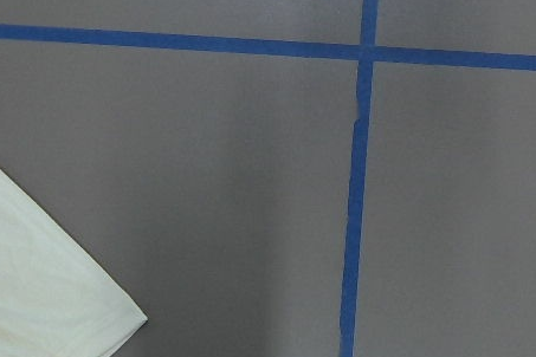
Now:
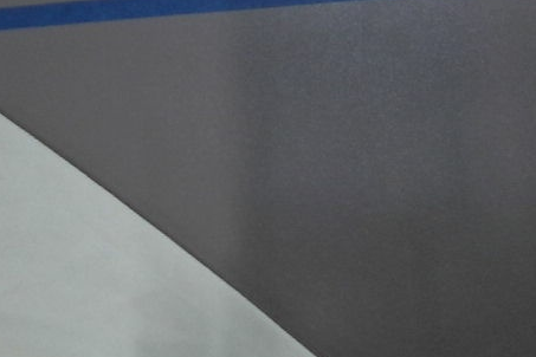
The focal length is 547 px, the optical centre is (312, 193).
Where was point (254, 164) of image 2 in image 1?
[53, 134]
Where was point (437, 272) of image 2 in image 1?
[142, 203]
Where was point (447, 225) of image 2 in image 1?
[152, 179]
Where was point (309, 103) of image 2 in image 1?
[87, 102]
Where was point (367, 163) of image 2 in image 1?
[114, 141]
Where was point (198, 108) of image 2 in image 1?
[25, 97]
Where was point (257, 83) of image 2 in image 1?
[59, 87]
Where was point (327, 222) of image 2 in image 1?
[89, 171]
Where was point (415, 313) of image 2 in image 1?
[129, 222]
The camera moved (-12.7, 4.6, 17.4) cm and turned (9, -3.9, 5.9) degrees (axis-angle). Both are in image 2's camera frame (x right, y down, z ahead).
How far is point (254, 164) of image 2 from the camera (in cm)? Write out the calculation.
In image 1: (53, 134)
Lens distortion: small
Corrected for the turn = (53, 134) rotated by (-9, 3.9, -5.9) degrees = (97, 245)
Disparity in x = 97 - 254 = -157 px
Pixels from centre = 97 - 312 = -215 px
Depth = (focal length * move right - pixels from centre * move ahead) / disparity = (547 * (-12.7) - (-215) * 17.4) / (-157) = (-6946.9 - (-3741)) / (-157) = -3205.9 / (-157) = 20.4 cm
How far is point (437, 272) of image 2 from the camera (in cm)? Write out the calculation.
In image 1: (142, 203)
Lens distortion: small
Corrected for the turn = (142, 203) rotated by (-9, 3.9, -5.9) degrees = (186, 304)
Disparity in x = 186 - 437 = -251 px
Pixels from centre = 186 - 312 = -126 px
Depth = (focal length * move right - pixels from centre * move ahead) / disparity = (547 * (-12.7) - (-126) * 17.4) / (-251) = (-6946.9 - (-2192.4)) / (-251) = -4754.5 / (-251) = 18.9 cm
